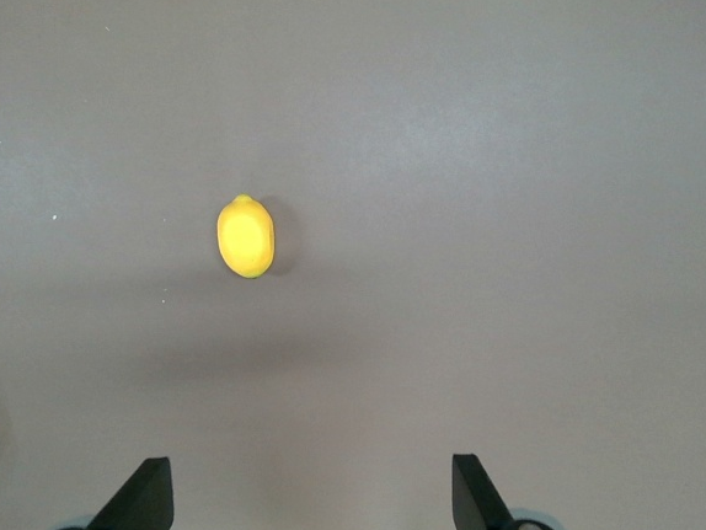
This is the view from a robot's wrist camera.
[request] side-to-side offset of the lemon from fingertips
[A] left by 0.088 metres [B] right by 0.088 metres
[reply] A
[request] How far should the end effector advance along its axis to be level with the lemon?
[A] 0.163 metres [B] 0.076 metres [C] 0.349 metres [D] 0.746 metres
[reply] C
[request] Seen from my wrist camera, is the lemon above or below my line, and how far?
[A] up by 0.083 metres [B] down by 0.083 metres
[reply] A
